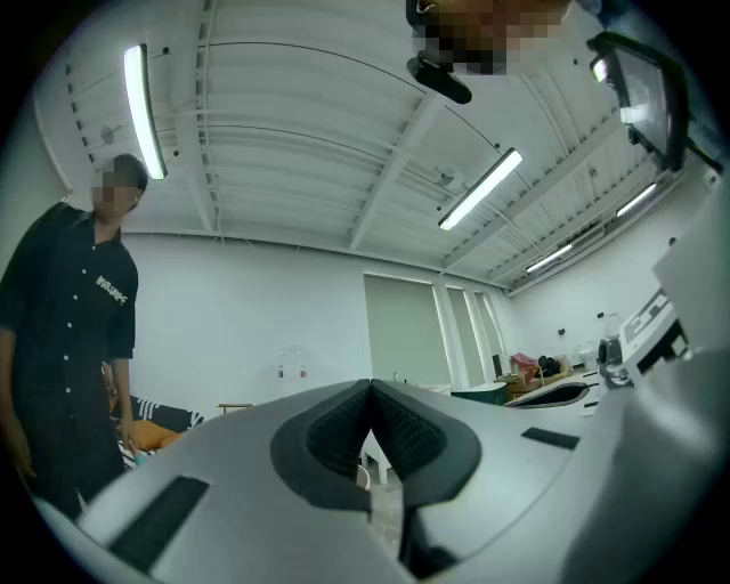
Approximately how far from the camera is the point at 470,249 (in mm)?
2533

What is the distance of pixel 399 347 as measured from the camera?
7.447 ft

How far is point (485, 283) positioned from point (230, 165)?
16.786 feet

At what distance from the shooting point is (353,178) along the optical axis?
1.587 m

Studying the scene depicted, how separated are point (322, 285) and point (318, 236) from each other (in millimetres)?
686

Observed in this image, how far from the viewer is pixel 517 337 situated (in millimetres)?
3550

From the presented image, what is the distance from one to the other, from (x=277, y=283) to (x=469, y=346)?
3299mm

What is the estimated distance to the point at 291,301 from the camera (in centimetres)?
190.8

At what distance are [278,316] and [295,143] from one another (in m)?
1.741

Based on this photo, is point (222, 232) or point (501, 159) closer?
point (501, 159)

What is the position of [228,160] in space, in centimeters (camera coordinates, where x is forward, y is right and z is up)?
(114.6, -133.8, 128.9)

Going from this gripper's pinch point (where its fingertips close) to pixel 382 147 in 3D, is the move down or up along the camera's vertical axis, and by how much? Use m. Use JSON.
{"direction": "up", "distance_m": 1.387}

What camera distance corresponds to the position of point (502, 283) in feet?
12.850

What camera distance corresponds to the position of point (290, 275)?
203.5cm

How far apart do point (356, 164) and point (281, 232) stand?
1.262 meters

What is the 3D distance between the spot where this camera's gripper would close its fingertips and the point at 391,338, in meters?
2.263

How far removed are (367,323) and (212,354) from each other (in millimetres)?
1815

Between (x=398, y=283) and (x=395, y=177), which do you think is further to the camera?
(x=398, y=283)

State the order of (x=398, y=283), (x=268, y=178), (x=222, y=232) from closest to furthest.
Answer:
1. (x=268, y=178)
2. (x=222, y=232)
3. (x=398, y=283)

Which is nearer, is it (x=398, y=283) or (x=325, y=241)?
(x=325, y=241)

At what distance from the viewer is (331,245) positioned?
2.249 meters

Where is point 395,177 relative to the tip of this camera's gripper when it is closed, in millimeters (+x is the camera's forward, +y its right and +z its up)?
(1349, 261, 1163)

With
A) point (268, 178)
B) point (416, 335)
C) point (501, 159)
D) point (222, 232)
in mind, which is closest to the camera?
point (501, 159)

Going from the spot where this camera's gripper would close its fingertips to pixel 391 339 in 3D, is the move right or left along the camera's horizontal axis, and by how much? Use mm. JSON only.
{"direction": "right", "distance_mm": 325}

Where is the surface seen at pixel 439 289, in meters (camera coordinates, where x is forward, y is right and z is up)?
(3.015, 1.327, 0.074)

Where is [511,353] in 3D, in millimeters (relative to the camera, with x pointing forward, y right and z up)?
(3186, 3338, -1386)

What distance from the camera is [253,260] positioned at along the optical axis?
1.928 m
